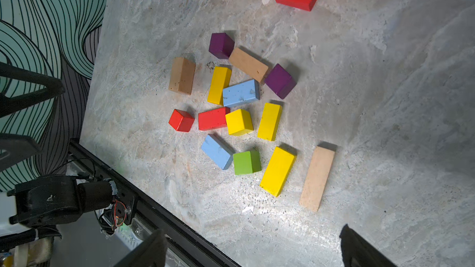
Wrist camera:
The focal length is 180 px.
Prompt: Which of the two, the green cube at (247, 159) or the blue block at (238, 94), is closer to the gripper's fingertips right now?
Response: the green cube

Prompt: Please determine whether the purple cube at (280, 81) is within 9 cm of the gripper's fingertips in straight-line distance. True or false?
Response: false

